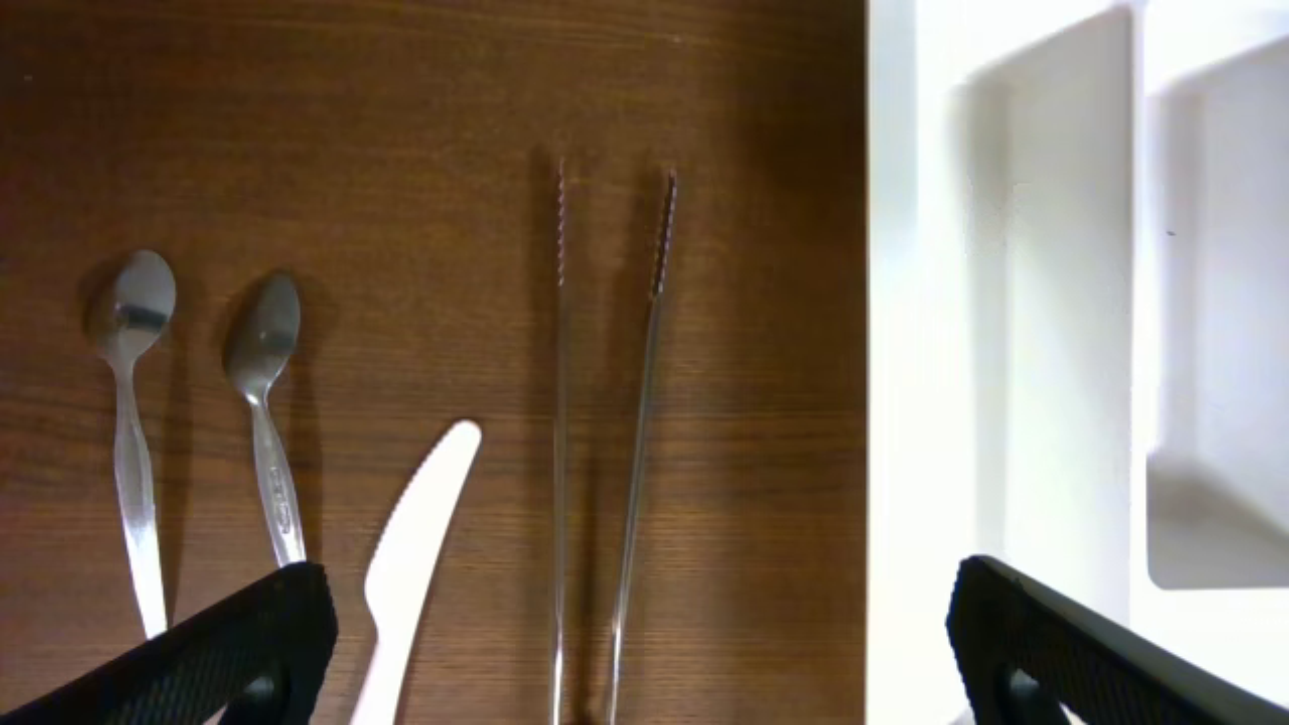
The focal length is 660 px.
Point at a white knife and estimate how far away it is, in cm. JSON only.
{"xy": [405, 560], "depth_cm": 23.7}
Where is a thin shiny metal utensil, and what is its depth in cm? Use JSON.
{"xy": [669, 210], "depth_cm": 24.8}
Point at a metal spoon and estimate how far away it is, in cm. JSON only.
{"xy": [131, 309], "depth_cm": 23.0}
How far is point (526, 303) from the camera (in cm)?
24.3
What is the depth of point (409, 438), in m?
0.239
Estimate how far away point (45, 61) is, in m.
0.230
